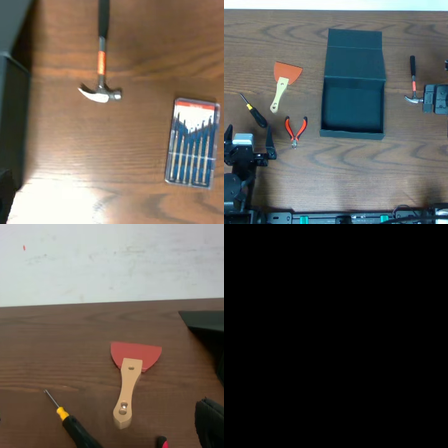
Q: By how much should the gripper move forward to bring its tips level with the scraper located at (131, 376)? No need to be exact.
A: Approx. 189 mm
Q: Is the scraper located at (131, 376) left or right of the robot hand?
A: Right
